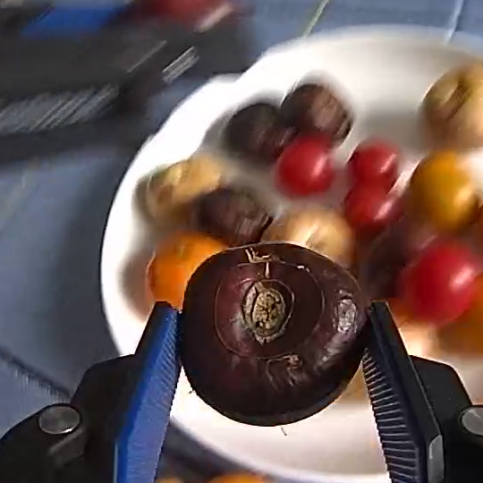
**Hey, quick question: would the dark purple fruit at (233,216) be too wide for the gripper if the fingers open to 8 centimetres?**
no

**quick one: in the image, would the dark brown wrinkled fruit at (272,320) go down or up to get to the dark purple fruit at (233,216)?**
up

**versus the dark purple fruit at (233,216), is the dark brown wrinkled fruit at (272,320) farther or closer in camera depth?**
closer

